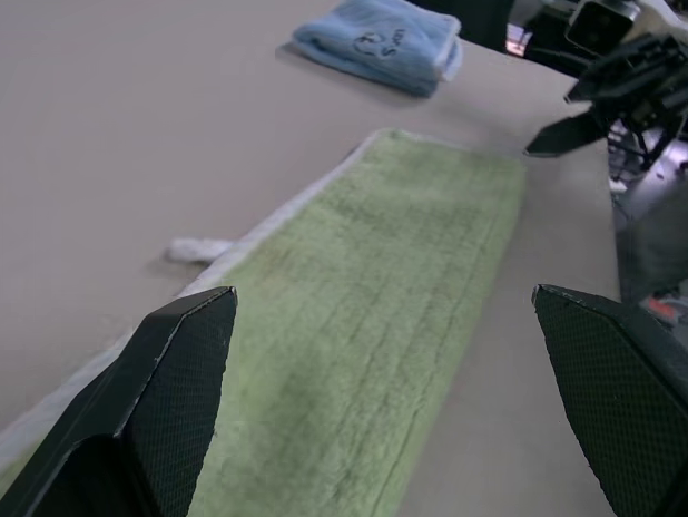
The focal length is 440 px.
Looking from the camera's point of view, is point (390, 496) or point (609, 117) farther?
point (609, 117)

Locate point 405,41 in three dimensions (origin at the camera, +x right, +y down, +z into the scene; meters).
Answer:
(0.060, -0.210, 0.426)

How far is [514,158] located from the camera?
373 mm

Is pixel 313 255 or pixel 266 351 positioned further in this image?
pixel 313 255

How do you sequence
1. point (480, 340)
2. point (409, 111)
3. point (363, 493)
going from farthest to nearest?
1. point (409, 111)
2. point (480, 340)
3. point (363, 493)

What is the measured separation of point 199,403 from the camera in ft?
0.256

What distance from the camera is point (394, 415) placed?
163mm

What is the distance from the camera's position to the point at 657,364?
6.3cm

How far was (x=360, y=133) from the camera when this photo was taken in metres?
0.354

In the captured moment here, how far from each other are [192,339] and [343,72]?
0.433m

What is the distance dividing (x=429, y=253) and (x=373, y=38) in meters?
0.284

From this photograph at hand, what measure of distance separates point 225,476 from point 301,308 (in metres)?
0.076

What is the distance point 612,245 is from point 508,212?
0.078 metres

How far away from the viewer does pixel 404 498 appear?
0.149 m

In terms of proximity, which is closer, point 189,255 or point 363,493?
point 363,493

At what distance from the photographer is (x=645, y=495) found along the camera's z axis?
0.064 m

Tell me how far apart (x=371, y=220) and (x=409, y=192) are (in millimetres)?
49

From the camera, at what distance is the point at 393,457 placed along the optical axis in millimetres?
154

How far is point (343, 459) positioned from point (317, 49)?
41.6 cm

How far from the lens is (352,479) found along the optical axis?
0.473 feet

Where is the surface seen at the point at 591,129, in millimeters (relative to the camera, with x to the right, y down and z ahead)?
(198, -103, 348)

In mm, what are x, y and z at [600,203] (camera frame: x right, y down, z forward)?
(203, -43, 343)

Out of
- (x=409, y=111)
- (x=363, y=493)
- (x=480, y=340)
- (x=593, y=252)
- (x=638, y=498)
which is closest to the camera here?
(x=638, y=498)
